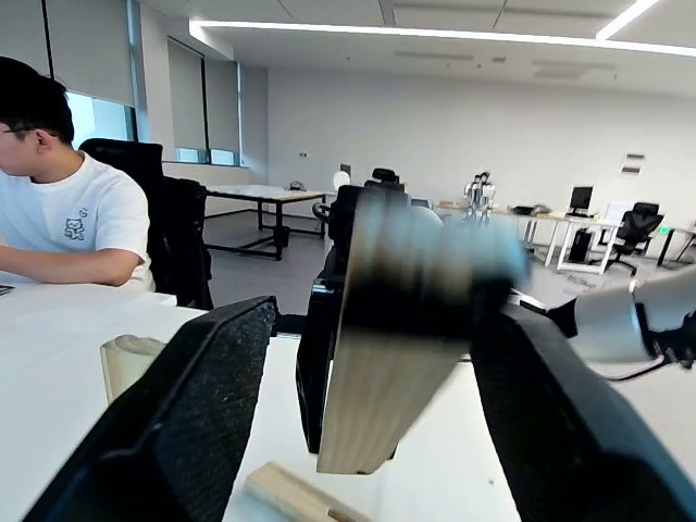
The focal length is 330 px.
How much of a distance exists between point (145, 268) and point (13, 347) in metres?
0.45

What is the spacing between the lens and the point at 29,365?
0.52 meters

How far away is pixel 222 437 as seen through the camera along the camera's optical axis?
68 millimetres

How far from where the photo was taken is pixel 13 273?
803mm

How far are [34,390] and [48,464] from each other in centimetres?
16.8

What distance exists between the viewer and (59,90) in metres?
0.83

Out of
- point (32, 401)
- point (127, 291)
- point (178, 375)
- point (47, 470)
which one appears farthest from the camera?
point (127, 291)

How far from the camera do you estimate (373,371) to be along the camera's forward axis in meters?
0.10

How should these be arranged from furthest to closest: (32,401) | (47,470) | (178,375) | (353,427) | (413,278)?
(32,401) > (47,470) > (353,427) > (413,278) > (178,375)

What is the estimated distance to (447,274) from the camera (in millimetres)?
82

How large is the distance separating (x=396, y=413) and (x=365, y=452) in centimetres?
3.8

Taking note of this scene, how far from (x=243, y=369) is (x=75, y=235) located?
1.17 metres

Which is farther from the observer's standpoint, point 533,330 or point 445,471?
point 445,471

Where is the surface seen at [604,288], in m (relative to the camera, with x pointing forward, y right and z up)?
(0.342, 0.252, -0.006)

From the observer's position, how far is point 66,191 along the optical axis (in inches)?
36.01

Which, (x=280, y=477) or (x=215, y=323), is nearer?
(x=215, y=323)

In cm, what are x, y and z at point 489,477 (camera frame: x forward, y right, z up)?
(39.5, 15.5, -23.3)

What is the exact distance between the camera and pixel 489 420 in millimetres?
77

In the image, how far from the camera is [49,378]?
0.50m

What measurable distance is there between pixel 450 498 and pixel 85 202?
113.5cm

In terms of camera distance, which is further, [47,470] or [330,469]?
[47,470]

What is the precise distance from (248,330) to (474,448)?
44.9cm

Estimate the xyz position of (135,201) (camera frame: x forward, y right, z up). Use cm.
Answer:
(97.0, -65.8, 23.8)
